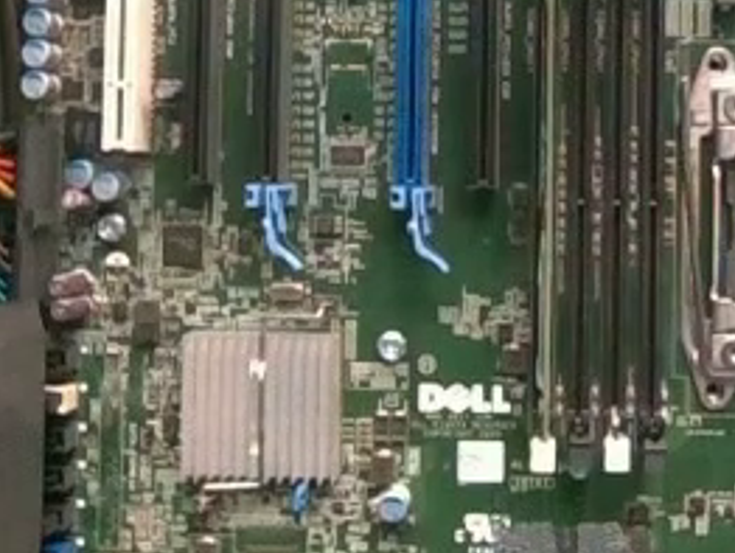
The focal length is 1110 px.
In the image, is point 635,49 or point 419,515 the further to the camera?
point 419,515

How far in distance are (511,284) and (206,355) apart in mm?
89

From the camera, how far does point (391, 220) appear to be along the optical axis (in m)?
0.324

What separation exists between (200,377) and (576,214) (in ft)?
0.383

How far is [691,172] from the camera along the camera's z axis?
0.308 meters

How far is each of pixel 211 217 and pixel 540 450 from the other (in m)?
0.116

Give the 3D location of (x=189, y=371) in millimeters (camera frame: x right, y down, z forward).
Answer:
(-50, 26, 328)

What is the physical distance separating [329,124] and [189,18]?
1.99 inches

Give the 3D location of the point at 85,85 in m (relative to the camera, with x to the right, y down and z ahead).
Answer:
(-0.083, -0.057, 0.334)

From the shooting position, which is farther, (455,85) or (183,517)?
(183,517)

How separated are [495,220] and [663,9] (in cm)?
7.8

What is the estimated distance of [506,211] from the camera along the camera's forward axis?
319 millimetres

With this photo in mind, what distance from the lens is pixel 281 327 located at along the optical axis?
0.331 metres

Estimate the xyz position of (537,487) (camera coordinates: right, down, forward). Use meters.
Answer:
(0.049, 0.060, 0.325)

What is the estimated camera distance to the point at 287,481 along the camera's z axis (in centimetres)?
33.3

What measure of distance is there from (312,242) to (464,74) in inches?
2.60

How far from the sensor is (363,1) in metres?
0.320

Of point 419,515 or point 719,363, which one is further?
point 419,515

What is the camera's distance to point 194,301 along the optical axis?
33.5 centimetres

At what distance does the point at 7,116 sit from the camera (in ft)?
1.113

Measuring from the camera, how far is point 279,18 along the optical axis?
320mm
